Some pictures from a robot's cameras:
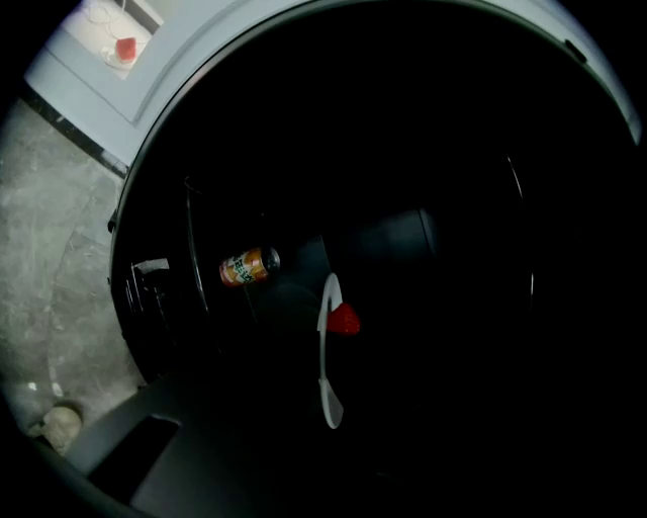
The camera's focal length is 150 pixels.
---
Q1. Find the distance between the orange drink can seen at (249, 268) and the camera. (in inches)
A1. Approximately 9.8in.

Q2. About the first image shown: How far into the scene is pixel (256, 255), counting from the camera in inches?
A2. Approximately 9.7in.

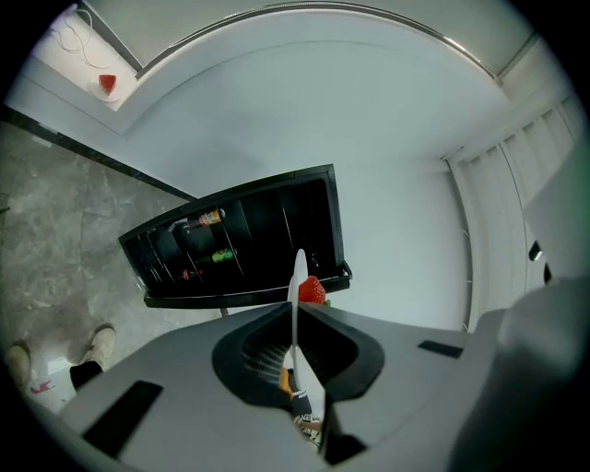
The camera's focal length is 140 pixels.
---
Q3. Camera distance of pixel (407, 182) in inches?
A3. Approximately 41.5in.

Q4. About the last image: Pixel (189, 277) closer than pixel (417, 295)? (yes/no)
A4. Yes.

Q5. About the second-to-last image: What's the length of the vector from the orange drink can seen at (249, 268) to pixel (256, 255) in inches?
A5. Approximately 1.1in.

